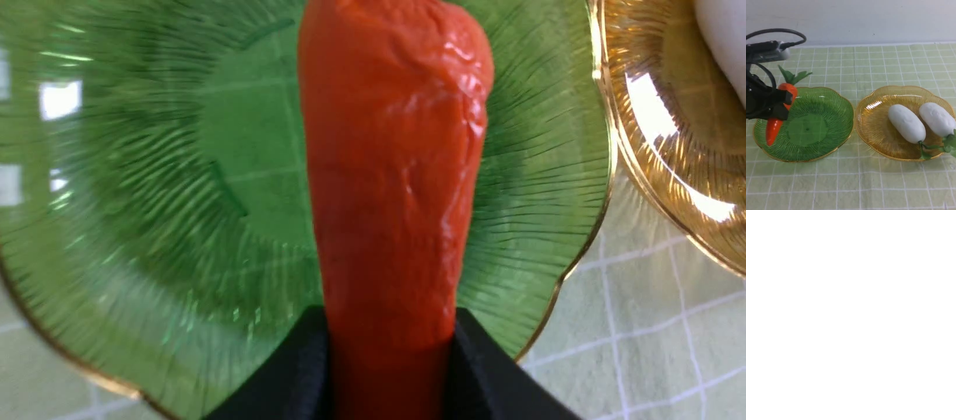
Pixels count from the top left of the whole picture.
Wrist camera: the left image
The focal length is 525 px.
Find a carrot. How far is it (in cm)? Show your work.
Pixel: (396, 175)
Edge pixels: (312, 210), (472, 210)
Apparent size = 472 - 312 = 160 px
Physical size: about 2.7 cm
Depth = focal length * physical size / apparent size = 525 * 2.7 / 160 = 8.9 cm
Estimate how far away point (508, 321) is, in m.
0.23
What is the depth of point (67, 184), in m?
0.20
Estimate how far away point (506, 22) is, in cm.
24.7
